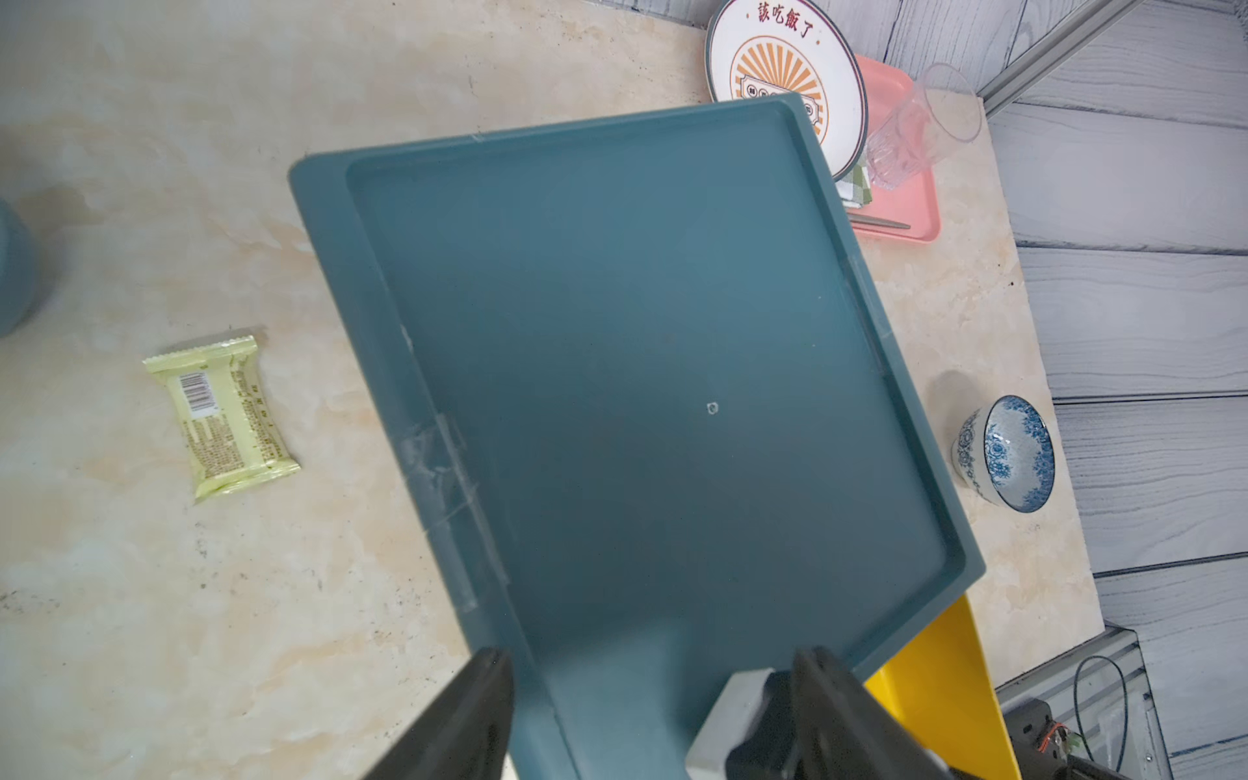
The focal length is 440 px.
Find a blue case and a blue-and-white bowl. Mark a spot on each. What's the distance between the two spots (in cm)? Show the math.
Blue case: at (641, 338), depth ~ 14.2 cm
Blue-and-white bowl: at (1012, 454), depth ~ 49.8 cm
Difference across the image ~ 43.2 cm
Depth difference = 49.8 - 14.2 = 35.6 cm
Straight-line distance = sqrt(difference across the image**2 + depth difference**2) = sqrt(43.2**2 + 35.6**2) = 56.0 cm
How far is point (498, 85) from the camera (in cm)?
37.5
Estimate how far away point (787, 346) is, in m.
0.162
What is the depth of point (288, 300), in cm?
29.9
